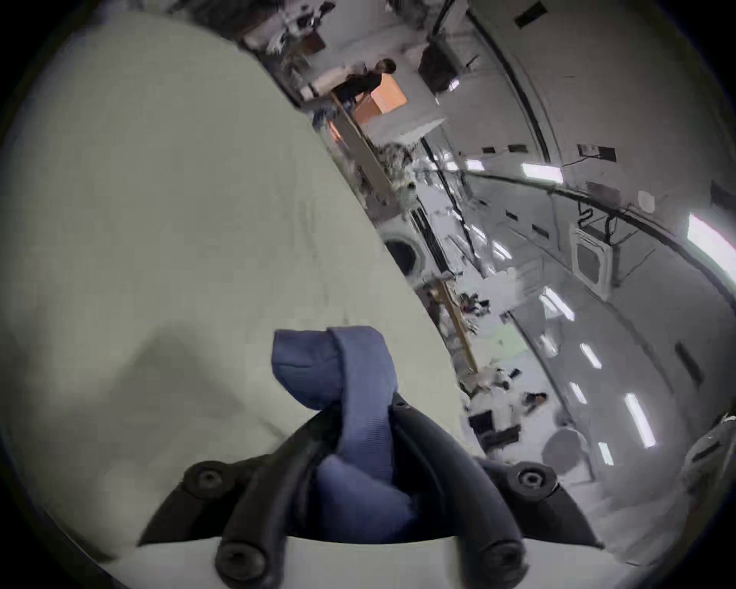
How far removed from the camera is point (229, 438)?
0.413ft

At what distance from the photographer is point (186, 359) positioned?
0.408 feet

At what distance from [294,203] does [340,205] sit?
1.058 feet

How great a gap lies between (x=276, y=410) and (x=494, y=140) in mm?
9185

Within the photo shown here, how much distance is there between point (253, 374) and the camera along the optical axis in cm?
17.8

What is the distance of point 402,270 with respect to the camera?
175.5 centimetres

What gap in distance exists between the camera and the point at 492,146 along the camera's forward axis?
6.084 metres

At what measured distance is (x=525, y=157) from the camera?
487.8 centimetres

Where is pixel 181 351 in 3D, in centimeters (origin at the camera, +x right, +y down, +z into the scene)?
(-14.2, 4.3, 12.3)

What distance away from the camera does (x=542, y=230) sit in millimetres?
6158

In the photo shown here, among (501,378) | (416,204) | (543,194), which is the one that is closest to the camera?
(416,204)

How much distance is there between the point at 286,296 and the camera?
0.877ft

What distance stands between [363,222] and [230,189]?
2.310 feet

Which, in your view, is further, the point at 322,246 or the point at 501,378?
the point at 501,378

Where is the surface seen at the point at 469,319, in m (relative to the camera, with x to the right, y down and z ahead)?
(2.274, 0.547, 4.585)

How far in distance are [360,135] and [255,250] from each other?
1482 millimetres

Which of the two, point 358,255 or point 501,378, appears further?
point 501,378

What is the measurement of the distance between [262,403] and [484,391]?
4.820 metres

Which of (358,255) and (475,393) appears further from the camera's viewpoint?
(475,393)

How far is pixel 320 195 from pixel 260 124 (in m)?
0.241

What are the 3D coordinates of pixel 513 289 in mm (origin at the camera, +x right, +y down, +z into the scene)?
(4883, -179, 6318)

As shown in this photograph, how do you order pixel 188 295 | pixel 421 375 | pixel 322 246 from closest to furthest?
pixel 188 295 → pixel 322 246 → pixel 421 375

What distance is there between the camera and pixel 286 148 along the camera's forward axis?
1.403ft
